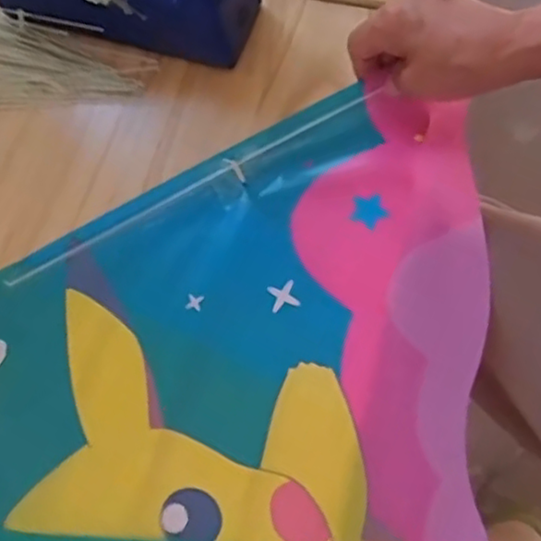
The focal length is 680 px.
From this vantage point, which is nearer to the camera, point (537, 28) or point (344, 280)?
point (537, 28)

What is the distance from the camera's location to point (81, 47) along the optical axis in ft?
1.73

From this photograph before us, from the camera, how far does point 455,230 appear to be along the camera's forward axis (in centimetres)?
46.3

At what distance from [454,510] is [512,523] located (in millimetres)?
406

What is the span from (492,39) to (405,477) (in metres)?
0.27

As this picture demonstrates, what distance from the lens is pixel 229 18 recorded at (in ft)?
1.63

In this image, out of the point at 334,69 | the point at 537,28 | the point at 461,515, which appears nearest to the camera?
the point at 537,28

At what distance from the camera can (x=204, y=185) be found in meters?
0.48

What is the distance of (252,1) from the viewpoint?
20.05 inches

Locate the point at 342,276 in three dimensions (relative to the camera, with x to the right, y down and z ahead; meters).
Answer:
(0.048, 0.004, 0.458)

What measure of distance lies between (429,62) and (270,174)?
0.460ft

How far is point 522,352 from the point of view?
43.8cm

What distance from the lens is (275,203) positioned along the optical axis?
0.48m

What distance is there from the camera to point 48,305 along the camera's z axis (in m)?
0.48

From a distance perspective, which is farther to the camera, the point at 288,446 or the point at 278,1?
the point at 278,1

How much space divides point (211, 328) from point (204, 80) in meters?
0.20

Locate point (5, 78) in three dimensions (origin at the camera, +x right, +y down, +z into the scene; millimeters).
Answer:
(-206, -150, 532)

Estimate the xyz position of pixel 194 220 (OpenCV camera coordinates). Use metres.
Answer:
(-0.053, -0.036, 0.481)

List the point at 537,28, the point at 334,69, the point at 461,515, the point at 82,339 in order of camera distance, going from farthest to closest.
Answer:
the point at 334,69 → the point at 82,339 → the point at 461,515 → the point at 537,28

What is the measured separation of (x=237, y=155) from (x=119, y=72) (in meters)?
0.12

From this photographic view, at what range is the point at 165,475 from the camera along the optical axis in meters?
0.43

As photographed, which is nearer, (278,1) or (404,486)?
(404,486)

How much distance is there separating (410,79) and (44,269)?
0.28m
